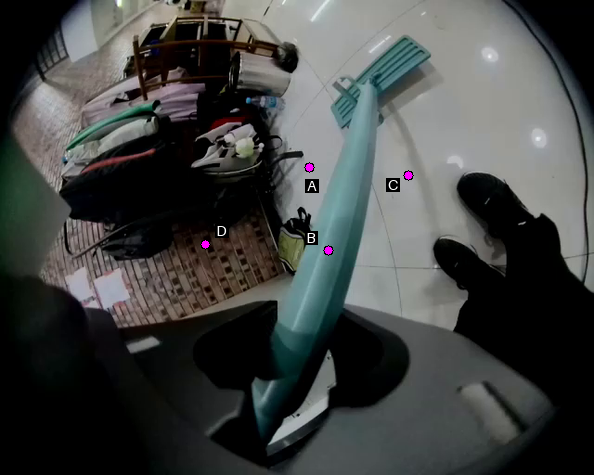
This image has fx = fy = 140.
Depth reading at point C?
32.3 cm, roughly.
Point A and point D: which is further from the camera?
Point D is the more distant one.
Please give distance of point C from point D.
They're about 103.4 cm apart.
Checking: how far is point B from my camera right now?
Roughly 8.6 cm.
